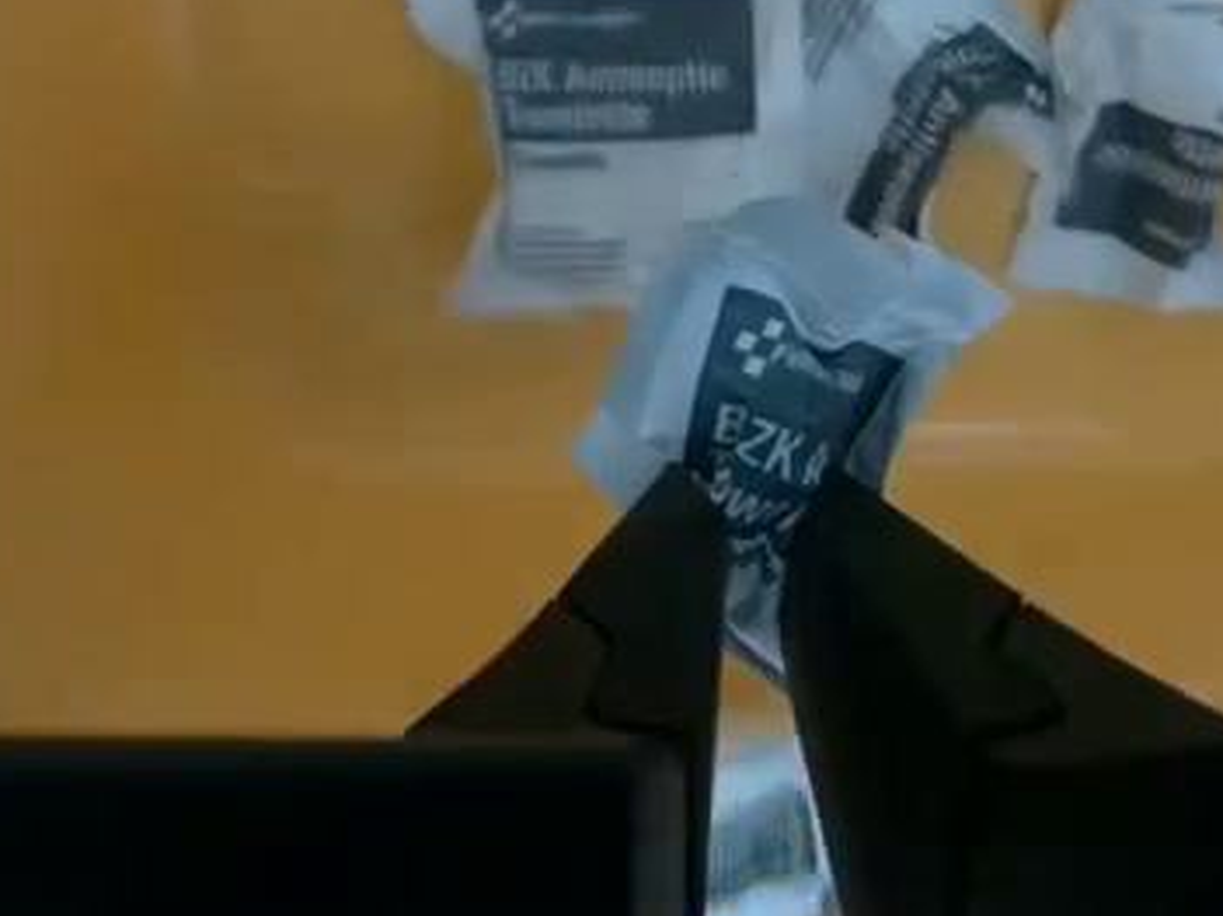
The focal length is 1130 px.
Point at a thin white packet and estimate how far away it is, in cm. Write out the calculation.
Pixel: (810, 322)
Edge pixels: (634, 326), (883, 479)
Apparent span = √((883 − 634)² + (479 − 326)²) = 292 px
True span ≈ 2.8 cm
Distance from the camera = focal length × true span ÷ apparent span = 1130 × 2.8 ÷ 292 = 10.8 cm
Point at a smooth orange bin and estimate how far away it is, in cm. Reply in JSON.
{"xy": [203, 510], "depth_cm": 15.3}
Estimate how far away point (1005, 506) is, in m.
0.177
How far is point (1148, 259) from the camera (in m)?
0.169
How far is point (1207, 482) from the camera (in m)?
0.182
